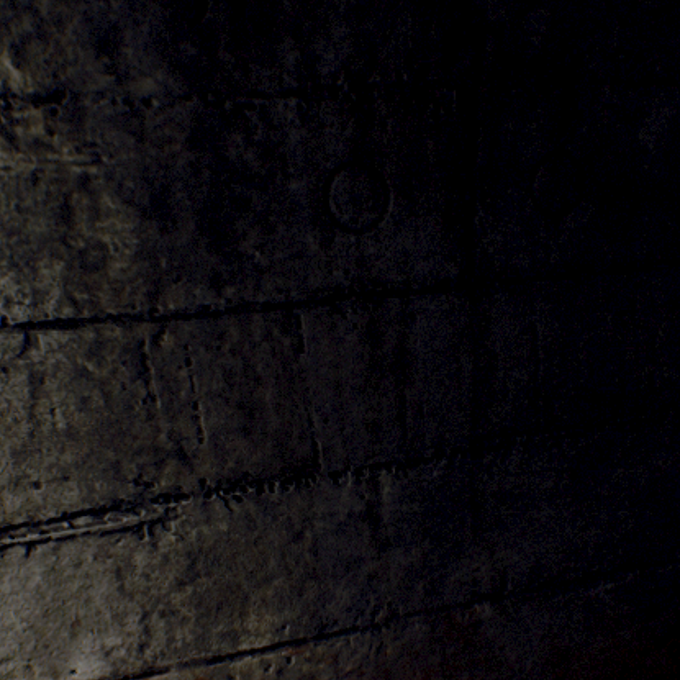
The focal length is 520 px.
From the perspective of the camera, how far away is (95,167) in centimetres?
91

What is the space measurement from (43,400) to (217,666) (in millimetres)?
595

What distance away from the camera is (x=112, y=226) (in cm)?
93

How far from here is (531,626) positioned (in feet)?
3.44

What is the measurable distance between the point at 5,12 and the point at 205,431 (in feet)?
2.17

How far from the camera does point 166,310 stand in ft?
3.16

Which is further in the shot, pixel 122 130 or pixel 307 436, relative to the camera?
pixel 307 436

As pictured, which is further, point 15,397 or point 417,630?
point 417,630

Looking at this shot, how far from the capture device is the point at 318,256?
0.98 meters

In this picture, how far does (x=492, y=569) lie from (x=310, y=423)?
1.65 feet

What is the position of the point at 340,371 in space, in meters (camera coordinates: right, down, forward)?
(0.00, 0.07, 1.01)

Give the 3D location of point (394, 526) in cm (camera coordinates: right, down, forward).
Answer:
(11, 38, 102)

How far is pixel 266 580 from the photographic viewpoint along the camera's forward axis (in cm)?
99

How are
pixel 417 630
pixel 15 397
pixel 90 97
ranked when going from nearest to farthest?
pixel 90 97 → pixel 15 397 → pixel 417 630

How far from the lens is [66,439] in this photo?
0.95 meters

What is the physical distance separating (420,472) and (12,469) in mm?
740

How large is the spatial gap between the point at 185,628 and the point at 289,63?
1.01 metres

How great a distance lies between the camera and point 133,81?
88cm

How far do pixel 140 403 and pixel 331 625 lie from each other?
1.88 ft

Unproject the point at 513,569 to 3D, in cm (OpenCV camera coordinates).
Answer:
(37, 50, 105)

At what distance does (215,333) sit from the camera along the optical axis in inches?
38.4

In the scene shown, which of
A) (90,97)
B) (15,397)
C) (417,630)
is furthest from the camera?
(417,630)

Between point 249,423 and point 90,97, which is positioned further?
point 249,423
